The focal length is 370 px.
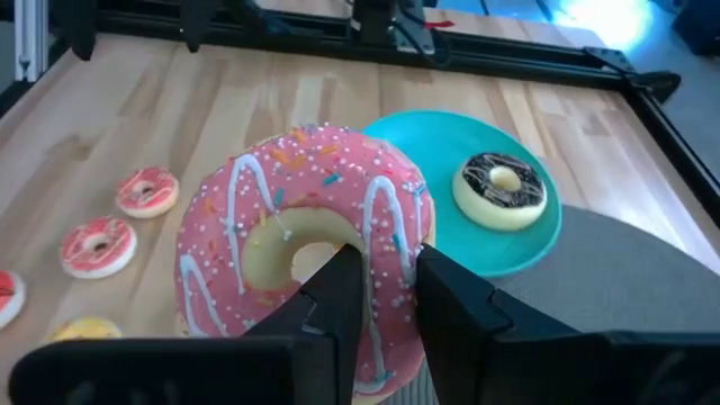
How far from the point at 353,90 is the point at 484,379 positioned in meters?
0.419

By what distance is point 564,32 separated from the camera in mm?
597

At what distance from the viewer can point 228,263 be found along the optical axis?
0.102 metres

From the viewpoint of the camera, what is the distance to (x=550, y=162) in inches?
16.04

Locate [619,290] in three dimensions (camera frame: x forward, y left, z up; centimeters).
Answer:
(31.5, -22.6, -7.9)

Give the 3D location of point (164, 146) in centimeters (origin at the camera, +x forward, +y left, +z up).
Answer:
(35.5, 18.8, 5.2)

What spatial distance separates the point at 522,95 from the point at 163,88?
44.2cm

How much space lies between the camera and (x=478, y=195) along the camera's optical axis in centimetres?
31.8

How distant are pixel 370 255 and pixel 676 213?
0.438 meters

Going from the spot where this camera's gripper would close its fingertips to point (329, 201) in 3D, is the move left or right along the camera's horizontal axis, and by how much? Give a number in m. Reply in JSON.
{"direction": "left", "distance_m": 0.018}

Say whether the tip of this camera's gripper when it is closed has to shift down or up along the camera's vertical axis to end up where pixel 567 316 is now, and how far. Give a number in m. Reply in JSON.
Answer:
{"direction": "down", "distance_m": 0.076}

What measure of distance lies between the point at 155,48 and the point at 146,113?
0.122 meters

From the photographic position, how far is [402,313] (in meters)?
0.095

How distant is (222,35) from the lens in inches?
18.29

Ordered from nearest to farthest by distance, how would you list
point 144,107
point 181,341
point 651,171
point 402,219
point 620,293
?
point 181,341 < point 402,219 < point 620,293 < point 144,107 < point 651,171

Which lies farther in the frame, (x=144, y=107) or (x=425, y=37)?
(x=425, y=37)

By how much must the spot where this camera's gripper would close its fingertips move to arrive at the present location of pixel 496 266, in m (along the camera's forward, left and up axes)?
(0.194, -0.104, -0.036)

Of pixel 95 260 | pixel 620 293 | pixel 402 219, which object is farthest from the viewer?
pixel 620 293

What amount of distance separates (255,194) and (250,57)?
0.416 metres

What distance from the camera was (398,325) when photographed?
0.312 ft

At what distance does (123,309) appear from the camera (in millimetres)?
257

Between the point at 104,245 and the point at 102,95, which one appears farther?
the point at 102,95

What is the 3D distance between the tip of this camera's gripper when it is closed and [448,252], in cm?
21.6

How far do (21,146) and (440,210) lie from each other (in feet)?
1.277

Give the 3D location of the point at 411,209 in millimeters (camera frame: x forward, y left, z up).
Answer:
(100, -14, -3)

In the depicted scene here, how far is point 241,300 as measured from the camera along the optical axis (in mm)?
103

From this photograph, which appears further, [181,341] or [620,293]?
[620,293]
